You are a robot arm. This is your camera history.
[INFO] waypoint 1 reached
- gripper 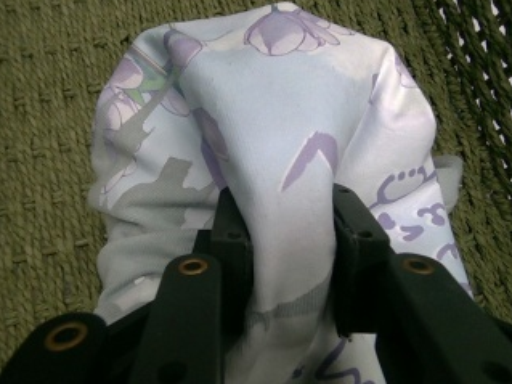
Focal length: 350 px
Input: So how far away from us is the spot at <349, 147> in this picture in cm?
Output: 10.7cm.
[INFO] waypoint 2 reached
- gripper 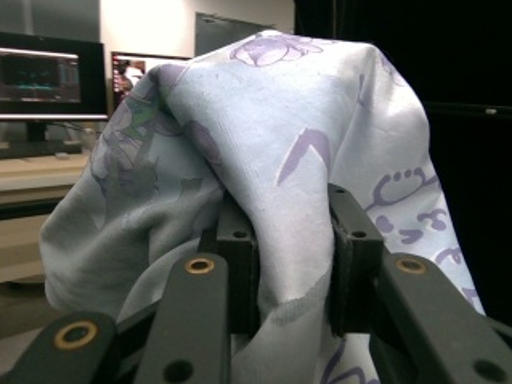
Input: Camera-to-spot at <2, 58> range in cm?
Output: 142.4cm.
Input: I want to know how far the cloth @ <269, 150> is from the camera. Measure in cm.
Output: 9.2cm.
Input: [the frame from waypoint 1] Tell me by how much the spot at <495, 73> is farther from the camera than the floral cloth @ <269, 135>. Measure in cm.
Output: 8.9cm.
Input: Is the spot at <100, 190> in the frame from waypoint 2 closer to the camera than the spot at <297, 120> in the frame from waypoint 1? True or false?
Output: False.
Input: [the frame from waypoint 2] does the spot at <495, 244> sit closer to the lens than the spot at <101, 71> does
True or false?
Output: True.
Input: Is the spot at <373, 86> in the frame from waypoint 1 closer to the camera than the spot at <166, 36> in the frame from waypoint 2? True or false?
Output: True.
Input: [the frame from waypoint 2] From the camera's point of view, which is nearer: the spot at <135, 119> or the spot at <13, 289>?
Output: The spot at <135, 119>.
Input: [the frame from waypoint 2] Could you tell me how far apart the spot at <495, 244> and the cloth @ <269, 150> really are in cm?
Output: 121.1cm.
